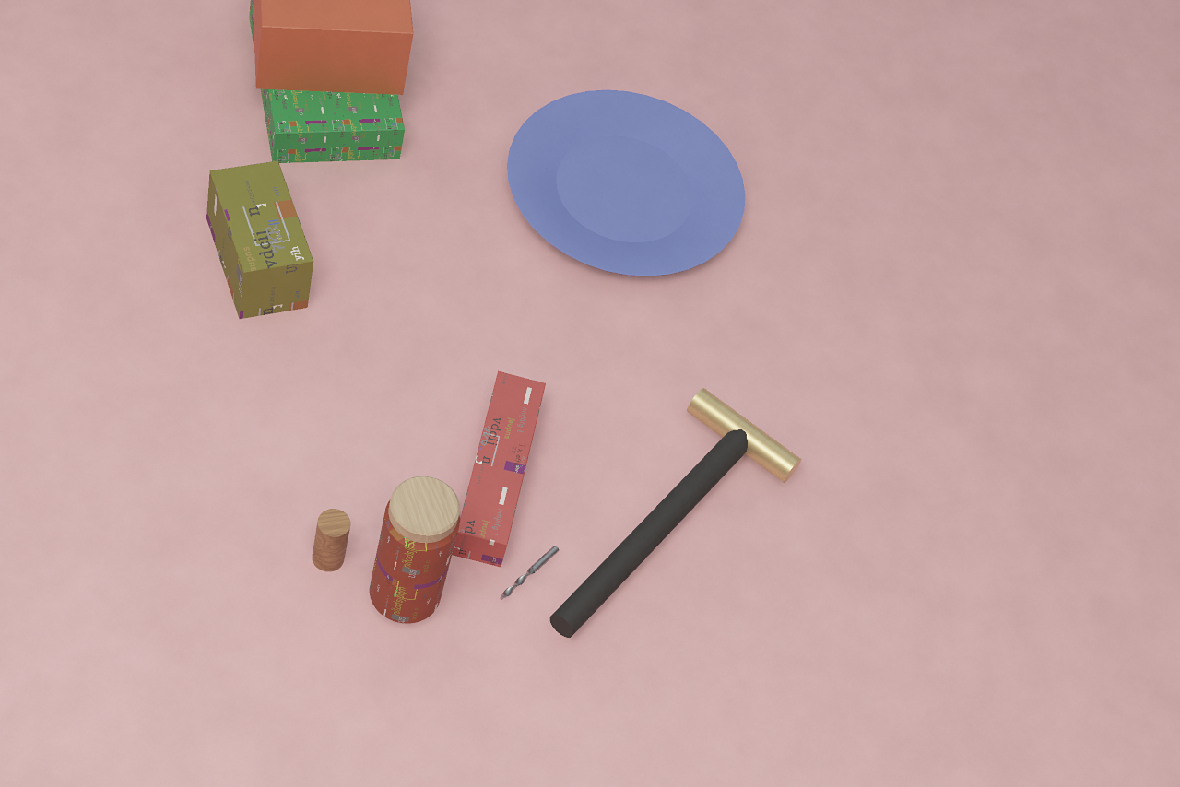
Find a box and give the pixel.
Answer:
[499,469]

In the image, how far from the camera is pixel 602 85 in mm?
2241

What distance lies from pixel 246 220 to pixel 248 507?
265 mm

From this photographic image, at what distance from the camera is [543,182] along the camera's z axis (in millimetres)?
2139

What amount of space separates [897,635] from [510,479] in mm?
363

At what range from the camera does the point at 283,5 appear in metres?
2.045

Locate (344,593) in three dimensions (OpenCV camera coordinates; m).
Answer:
(-0.205, 0.166, 1.848)

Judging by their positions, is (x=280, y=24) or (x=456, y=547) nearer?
(x=456, y=547)

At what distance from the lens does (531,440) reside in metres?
1.925

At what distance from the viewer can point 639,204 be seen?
7.060 ft

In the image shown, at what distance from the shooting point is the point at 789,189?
2.205 m

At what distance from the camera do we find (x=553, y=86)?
2228 millimetres

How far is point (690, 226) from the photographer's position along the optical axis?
214.4 centimetres

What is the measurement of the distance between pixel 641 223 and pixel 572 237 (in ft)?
0.253

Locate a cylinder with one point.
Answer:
[331,540]

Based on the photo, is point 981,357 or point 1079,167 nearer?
point 981,357

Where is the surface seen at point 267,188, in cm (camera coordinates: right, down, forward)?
(-29.0, -18.4, 199.3)

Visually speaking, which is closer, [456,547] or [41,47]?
[456,547]

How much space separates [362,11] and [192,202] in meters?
0.238
